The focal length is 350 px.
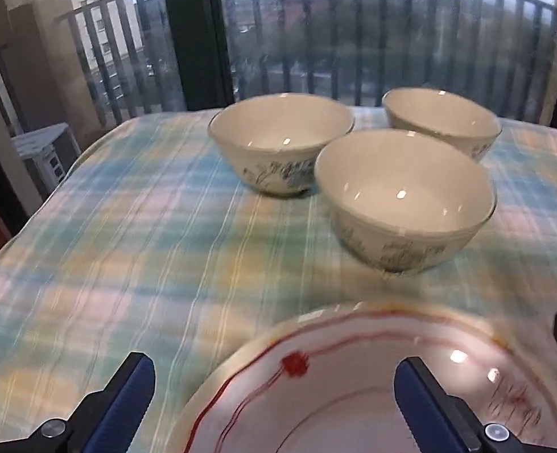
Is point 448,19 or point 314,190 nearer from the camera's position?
point 314,190

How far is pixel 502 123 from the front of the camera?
1.390 ft

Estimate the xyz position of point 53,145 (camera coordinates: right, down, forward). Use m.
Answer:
(-0.952, -0.369, 1.248)

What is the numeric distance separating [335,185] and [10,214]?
1200 mm

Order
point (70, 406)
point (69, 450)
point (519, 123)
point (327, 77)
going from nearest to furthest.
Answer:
point (69, 450) → point (70, 406) → point (519, 123) → point (327, 77)

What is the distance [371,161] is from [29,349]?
0.302 meters

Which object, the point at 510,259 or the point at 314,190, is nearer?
the point at 510,259

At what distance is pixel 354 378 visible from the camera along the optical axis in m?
0.151

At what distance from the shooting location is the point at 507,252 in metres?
0.252

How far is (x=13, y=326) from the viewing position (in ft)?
0.728

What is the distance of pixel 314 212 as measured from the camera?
30.1 cm

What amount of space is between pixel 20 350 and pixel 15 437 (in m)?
0.073

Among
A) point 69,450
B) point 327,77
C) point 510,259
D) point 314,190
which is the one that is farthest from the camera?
point 327,77

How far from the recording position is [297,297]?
0.232m

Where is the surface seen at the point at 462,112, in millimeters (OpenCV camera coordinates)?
(202, -130, 335)

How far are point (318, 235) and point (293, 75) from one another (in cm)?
47.0

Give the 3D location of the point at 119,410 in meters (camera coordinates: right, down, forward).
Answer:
(-0.043, 0.048, 0.077)

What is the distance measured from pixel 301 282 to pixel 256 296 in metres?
0.033

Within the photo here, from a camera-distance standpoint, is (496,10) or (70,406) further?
(496,10)

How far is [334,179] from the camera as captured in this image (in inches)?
9.44

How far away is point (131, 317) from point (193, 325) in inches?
1.94

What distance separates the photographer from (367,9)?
0.523 m

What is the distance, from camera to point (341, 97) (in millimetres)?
651
